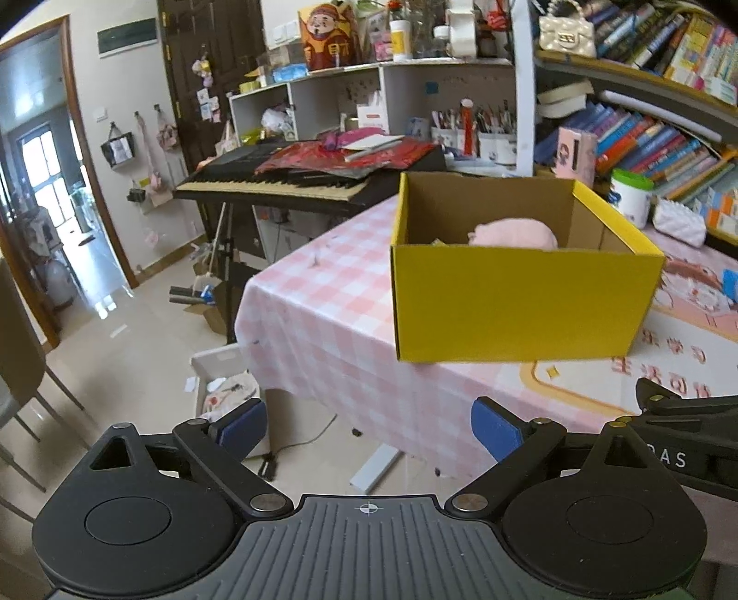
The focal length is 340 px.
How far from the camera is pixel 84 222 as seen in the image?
2520mm

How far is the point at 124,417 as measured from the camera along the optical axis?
4.053 ft

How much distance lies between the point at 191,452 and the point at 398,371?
289 millimetres

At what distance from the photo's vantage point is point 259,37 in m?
1.18

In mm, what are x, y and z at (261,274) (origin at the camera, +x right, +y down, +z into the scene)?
(-156, -62, 474)

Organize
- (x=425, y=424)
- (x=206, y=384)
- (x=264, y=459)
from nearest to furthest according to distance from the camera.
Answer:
1. (x=425, y=424)
2. (x=264, y=459)
3. (x=206, y=384)

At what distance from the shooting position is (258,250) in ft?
6.83

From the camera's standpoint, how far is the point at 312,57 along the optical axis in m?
0.82

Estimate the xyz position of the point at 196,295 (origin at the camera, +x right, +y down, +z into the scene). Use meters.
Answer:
(-0.811, -0.107, 1.456)

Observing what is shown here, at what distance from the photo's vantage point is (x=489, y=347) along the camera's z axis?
0.963 ft

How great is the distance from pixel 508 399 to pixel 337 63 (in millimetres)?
1064

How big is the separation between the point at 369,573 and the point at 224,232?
5.064 feet

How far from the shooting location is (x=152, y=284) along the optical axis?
7.067ft

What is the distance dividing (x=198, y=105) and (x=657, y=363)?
2.50 meters

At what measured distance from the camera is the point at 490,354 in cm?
29.9

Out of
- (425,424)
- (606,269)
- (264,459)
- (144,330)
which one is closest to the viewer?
(606,269)

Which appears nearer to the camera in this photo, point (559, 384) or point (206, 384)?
point (559, 384)

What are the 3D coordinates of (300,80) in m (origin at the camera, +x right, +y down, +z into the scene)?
(-0.245, -0.821, 0.967)

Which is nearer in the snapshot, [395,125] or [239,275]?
[395,125]

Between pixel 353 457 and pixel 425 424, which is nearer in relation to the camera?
pixel 425 424

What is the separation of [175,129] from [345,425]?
2352mm

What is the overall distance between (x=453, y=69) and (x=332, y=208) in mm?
694

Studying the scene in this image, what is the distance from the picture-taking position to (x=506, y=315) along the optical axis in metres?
0.27
